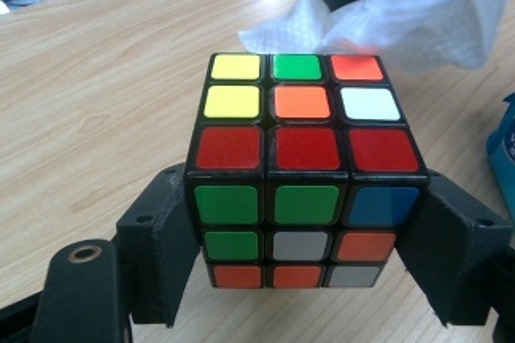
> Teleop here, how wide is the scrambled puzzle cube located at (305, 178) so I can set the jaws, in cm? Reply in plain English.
I'd say 5.0 cm.
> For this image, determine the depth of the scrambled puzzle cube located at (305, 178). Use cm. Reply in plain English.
Its depth is about 7.2 cm.
